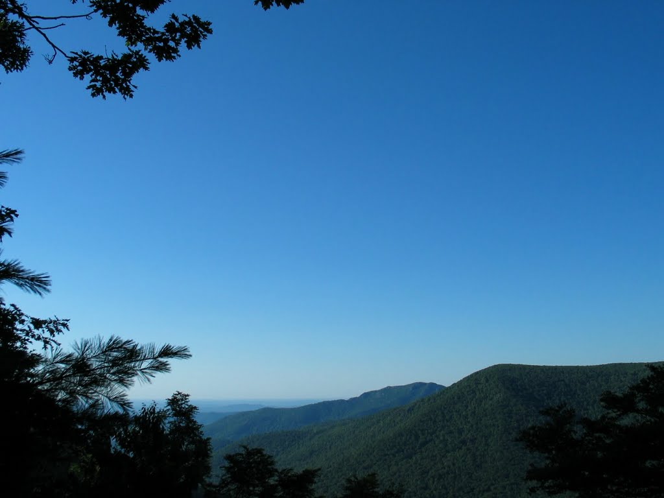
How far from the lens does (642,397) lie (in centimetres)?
1917

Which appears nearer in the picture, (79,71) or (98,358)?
(98,358)

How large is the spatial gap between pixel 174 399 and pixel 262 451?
10065 millimetres

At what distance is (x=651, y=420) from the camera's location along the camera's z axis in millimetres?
18547

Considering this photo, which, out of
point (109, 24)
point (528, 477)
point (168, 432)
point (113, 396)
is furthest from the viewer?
point (528, 477)

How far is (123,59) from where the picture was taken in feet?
13.7

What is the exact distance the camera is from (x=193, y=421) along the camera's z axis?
51.4 ft

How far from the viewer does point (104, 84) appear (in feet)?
13.6

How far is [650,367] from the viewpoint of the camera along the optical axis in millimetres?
20344

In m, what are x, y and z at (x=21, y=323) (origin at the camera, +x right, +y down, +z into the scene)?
(-2.26, 0.54, 3.18)

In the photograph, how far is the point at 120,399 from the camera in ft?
9.04

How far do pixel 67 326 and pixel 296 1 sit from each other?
11.8 feet

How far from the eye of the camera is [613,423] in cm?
2014

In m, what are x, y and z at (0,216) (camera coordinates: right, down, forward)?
(-2.12, -0.21, 2.79)

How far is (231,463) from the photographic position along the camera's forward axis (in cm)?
2272

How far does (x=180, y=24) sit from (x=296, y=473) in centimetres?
2564

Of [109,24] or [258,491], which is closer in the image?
[109,24]

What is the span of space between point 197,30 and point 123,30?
0.71m

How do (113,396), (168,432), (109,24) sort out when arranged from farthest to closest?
(168,432)
(109,24)
(113,396)

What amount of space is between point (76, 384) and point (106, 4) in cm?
336

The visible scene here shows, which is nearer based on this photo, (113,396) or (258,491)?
(113,396)

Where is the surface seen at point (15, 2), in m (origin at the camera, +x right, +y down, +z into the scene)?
(-2.64, -2.05, 3.64)

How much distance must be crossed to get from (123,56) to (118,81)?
9.6 inches
